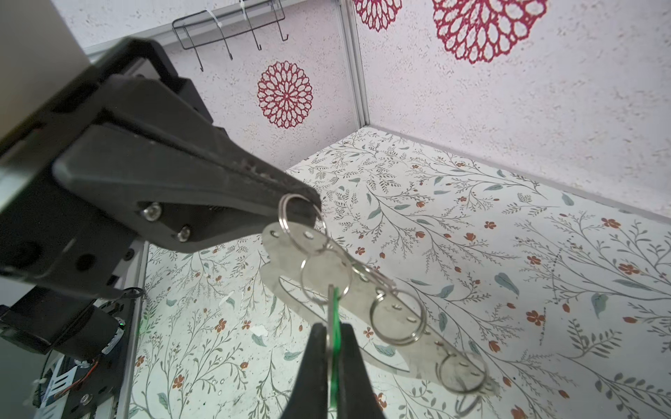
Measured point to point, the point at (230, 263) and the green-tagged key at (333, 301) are 43.5 centimetres apart.
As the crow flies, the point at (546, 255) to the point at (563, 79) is 26.3 centimetres.
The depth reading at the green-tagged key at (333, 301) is 9.3 centimetres.
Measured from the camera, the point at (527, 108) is 42.5 centimetres away.
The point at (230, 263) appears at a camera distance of 46.9 centimetres.
